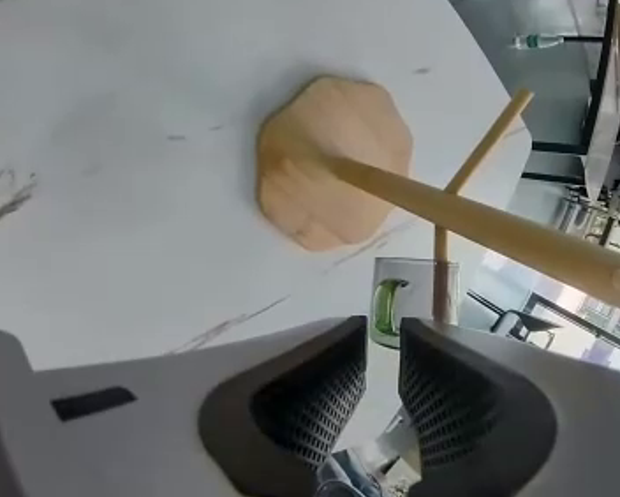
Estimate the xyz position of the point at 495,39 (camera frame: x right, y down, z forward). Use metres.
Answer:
(1.105, -1.288, 1.059)

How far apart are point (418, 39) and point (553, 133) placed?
2.879 meters

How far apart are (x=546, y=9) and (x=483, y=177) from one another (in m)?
2.485

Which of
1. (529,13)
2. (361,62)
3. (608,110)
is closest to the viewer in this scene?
(361,62)

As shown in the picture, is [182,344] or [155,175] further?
[182,344]

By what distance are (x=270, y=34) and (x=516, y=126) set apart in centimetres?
41.2

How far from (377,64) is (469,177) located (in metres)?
0.154

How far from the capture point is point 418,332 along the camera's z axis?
0.092m

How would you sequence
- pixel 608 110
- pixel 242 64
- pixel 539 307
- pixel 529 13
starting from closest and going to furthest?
pixel 242 64 < pixel 608 110 < pixel 529 13 < pixel 539 307

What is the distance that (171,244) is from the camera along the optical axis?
0.214 meters

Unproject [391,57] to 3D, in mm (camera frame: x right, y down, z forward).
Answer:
(70, -181, 203)

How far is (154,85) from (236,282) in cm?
17.2

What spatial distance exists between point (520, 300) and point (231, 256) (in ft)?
13.639

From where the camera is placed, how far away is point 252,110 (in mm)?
189

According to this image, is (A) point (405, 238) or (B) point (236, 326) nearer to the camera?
(B) point (236, 326)

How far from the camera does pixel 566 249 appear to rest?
0.257ft

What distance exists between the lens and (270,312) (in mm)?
283

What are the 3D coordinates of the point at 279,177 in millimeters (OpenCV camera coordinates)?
(-26, -56, 211)

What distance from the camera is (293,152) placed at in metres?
0.205

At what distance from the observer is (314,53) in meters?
0.182

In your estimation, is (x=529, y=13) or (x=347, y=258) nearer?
(x=347, y=258)

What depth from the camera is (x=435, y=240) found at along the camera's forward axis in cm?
14.7

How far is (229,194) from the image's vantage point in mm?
214
